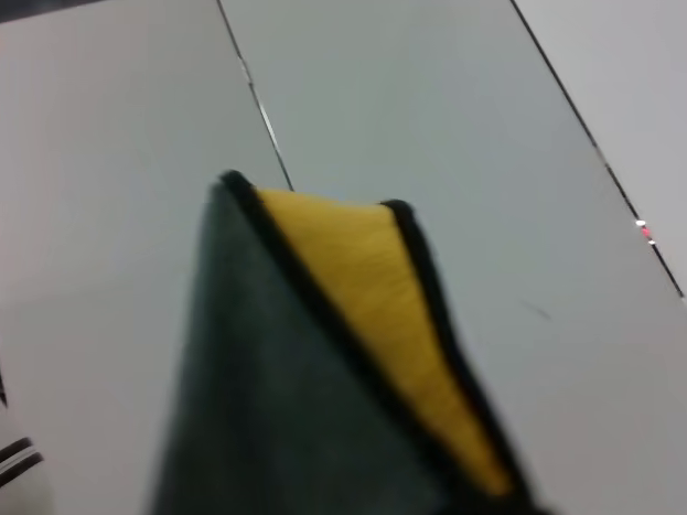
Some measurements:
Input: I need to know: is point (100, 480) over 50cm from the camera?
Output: Yes
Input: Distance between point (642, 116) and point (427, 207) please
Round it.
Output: Looks like 29cm.
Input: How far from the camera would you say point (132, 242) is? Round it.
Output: Estimated at 81cm.
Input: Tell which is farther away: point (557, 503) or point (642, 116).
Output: That would be point (642, 116).
